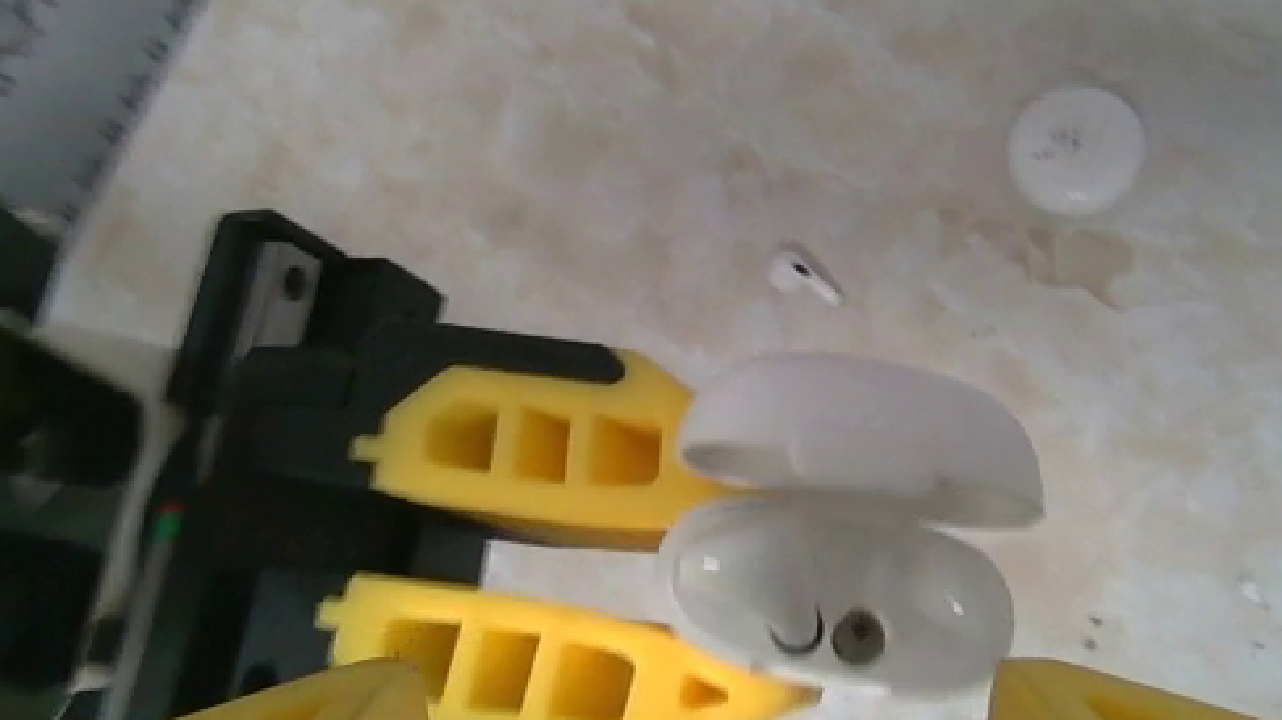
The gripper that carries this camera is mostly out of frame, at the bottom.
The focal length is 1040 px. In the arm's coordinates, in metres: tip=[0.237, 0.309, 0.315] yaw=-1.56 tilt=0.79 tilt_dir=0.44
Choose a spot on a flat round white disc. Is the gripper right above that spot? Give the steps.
Flat round white disc: pixel (1078, 151)
Where the gripper would land: (821, 677)
Offset right in the picture ~ 0.032 m
Offset up in the picture ~ 0.165 m
Picture right, in the arm's axes = (cos(yaw), sin(yaw)) = (cos(-1.56), sin(-1.56)) = (0.011, -1.000)
Picture up, in the arm's axes = (-sin(yaw), cos(yaw)) = (1.000, 0.011)
Move = offset right * picture right + offset up * picture up = 0.032 * (0.011, -1.000) + 0.165 * (1.000, 0.011) = (0.165, -0.030) m
Target = tip + move = (0.237, 0.309) + (0.165, -0.030) = (0.402, 0.279) m
Length of the move = sqrt(0.165**2 + (-0.030)**2) = 0.168 m
Lined up (within 0.02 m)? 0.168 >= 0.02, so no
